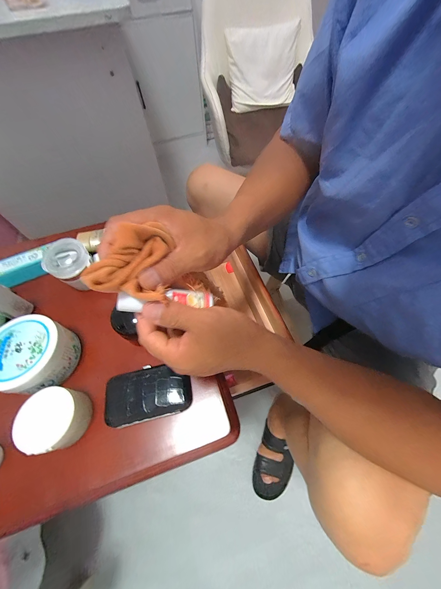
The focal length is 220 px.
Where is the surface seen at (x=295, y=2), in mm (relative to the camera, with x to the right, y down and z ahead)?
(273, -1064, 791)

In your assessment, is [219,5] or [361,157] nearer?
[361,157]

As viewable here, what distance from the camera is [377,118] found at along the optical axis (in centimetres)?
19.5

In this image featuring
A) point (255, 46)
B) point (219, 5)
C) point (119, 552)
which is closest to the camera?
point (119, 552)

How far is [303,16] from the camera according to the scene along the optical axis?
81.0 cm

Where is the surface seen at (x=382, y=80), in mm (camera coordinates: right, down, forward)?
(134, -176, 179)

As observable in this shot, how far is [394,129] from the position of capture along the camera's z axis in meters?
0.19

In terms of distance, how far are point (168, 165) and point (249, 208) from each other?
1557mm

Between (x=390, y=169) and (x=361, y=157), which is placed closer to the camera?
(x=390, y=169)

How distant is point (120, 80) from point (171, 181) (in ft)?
2.56

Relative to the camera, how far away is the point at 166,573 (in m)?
0.55

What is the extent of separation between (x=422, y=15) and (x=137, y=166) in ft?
5.22

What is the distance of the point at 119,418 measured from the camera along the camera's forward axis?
263 mm

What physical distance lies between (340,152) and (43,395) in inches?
17.31

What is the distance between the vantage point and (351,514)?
0.22 meters

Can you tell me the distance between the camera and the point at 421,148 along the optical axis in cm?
17.2

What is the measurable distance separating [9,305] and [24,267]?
0.09 metres

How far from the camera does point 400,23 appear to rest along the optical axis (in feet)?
0.50

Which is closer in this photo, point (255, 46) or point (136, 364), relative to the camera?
point (136, 364)

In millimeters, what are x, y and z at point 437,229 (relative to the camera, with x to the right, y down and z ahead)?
(179, -53, 178)

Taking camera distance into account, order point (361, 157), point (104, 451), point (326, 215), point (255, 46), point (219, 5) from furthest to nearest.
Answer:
point (255, 46), point (219, 5), point (326, 215), point (104, 451), point (361, 157)

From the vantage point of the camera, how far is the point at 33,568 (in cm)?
38.1

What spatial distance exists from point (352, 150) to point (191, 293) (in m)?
0.23
